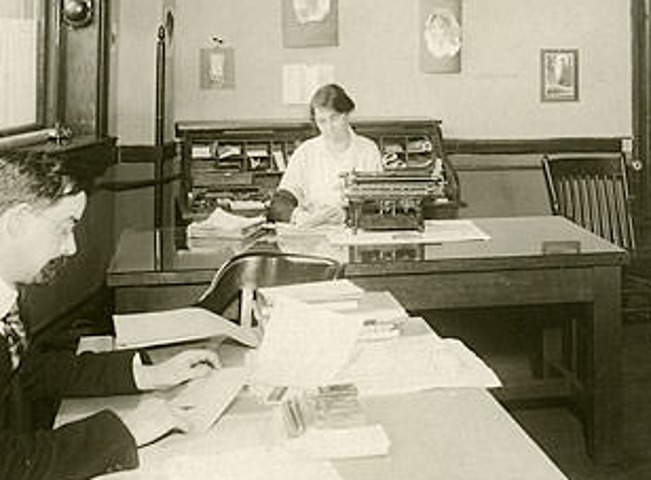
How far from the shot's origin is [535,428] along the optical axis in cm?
395

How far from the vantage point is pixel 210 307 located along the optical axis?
8.83 feet

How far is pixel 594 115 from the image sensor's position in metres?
5.67

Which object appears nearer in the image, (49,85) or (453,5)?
(49,85)

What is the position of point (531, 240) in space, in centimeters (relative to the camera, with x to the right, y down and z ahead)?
(70, 0, 358)

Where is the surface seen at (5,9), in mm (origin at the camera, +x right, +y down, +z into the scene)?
(-1204, -876, 4120)

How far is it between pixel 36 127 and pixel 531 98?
2566 mm

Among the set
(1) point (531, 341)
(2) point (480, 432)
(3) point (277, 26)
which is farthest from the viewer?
(3) point (277, 26)

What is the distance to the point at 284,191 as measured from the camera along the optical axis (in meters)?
4.06

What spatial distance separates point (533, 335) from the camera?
398 centimetres

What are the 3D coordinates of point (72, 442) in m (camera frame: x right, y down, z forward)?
(-0.35, 0.28, 1.56)

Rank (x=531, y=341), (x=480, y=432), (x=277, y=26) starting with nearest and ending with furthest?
(x=480, y=432) → (x=531, y=341) → (x=277, y=26)

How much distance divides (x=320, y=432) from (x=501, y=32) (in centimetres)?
425

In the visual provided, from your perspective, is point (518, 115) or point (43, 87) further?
point (518, 115)

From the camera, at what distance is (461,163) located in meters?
5.58

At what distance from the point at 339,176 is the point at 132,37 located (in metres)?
1.42

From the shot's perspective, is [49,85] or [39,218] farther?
[49,85]

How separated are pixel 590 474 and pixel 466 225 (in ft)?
3.14

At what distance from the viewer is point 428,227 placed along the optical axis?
380 cm

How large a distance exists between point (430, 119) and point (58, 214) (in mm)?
3736

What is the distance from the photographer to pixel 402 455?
1583 millimetres

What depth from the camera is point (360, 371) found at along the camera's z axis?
1974mm

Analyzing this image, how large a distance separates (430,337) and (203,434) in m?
0.64
